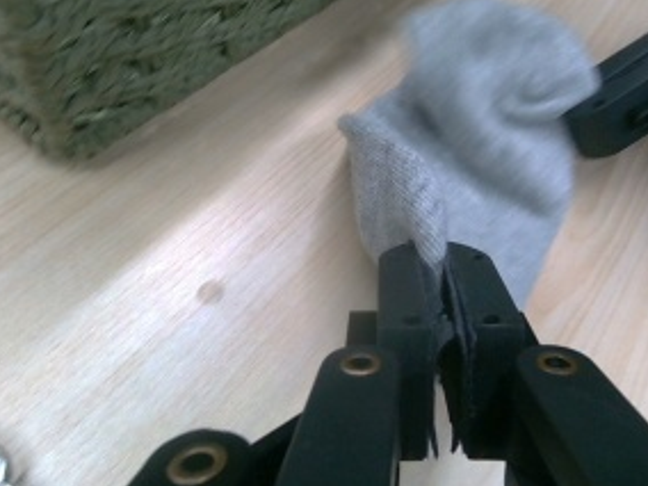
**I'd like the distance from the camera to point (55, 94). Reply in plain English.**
Its depth is about 4.6 inches.

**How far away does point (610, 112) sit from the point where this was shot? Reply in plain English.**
It's about 5.9 inches away.

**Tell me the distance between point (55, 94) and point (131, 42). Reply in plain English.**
They're about 0.8 inches apart.

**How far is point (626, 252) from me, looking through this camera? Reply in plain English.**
It's about 6.9 inches away.

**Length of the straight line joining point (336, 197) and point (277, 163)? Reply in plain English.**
Around 0.8 inches.

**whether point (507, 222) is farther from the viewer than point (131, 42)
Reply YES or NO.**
YES

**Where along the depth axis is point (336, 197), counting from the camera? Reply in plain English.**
Roughly 6.1 inches.

